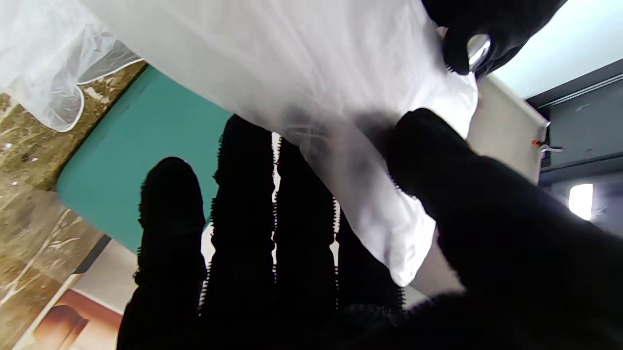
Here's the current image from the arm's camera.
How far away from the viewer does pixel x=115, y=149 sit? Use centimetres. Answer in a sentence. In camera coordinates, pixel x=115, y=149 has a depth of 25.9 centimetres.
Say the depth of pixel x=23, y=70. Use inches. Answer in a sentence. In camera coordinates, pixel x=23, y=70 has a depth of 6.3 inches.
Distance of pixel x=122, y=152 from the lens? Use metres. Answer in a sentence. In camera coordinates, pixel x=122, y=152 has a depth of 0.260 metres.
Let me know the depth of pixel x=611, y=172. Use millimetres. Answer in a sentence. Pixel x=611, y=172 sits 1987 millimetres from the camera.
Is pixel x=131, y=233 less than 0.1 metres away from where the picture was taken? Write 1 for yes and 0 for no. 0
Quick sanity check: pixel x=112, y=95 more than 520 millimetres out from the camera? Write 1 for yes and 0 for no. 0
